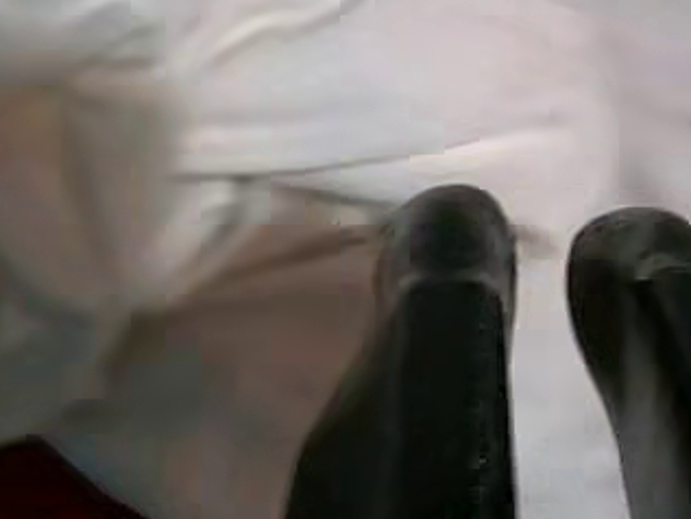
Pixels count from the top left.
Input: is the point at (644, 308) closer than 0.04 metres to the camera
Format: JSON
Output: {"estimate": false}
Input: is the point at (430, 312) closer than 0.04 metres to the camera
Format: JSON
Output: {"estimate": false}
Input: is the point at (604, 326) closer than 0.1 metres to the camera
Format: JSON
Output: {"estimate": true}
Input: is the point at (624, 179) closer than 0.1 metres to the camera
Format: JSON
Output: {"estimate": false}
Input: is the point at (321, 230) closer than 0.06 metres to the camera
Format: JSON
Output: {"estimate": false}
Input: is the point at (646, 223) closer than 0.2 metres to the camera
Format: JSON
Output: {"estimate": true}
